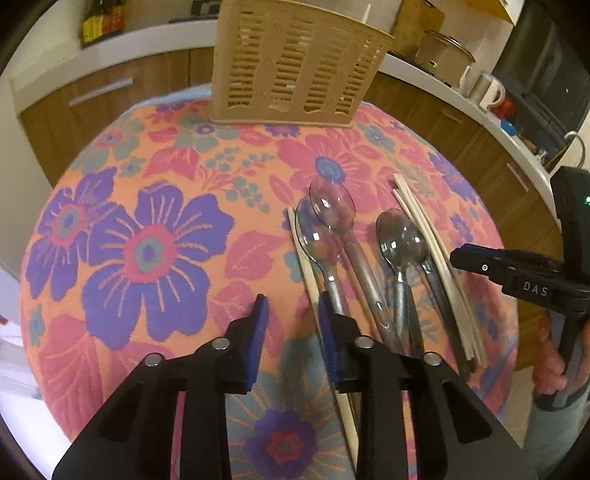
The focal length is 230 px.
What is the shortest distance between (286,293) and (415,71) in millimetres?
609

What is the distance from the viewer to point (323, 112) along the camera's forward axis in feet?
0.78

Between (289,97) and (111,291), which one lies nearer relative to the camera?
(111,291)

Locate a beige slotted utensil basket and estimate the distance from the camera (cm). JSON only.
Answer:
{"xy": [295, 62], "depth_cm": 17.1}

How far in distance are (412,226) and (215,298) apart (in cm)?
15.9

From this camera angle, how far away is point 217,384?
0.193 feet

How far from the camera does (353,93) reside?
225 millimetres

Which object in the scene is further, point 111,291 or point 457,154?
point 457,154

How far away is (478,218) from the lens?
25.8 cm

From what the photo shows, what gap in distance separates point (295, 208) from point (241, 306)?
86 millimetres

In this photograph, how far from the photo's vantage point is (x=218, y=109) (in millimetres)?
200

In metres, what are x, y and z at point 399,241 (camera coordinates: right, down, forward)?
(0.081, -0.003, 0.162)

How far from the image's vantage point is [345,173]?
8.40 inches

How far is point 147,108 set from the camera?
0.676 feet

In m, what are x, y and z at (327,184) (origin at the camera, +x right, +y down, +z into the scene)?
(0.029, -0.052, 0.191)

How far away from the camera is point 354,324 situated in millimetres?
93

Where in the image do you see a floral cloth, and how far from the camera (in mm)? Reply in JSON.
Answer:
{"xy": [147, 240], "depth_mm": 130}

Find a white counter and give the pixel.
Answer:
[123,58]

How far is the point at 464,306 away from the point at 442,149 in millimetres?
845

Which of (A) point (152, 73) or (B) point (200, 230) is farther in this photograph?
(A) point (152, 73)
